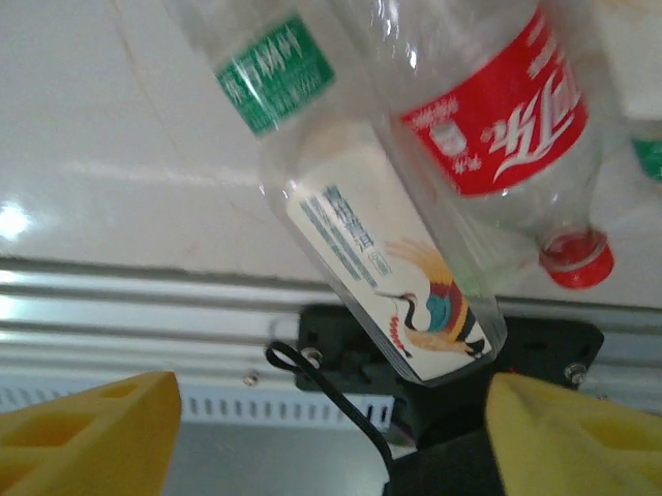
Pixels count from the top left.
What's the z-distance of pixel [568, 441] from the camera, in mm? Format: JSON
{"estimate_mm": 65}

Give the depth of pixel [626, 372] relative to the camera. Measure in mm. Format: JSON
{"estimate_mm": 286}

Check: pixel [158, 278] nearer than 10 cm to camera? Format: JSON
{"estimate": false}

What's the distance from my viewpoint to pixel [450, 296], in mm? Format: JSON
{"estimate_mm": 172}

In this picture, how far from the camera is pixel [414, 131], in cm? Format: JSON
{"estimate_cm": 15.4}

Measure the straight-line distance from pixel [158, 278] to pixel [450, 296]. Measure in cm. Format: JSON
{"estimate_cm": 16.6}

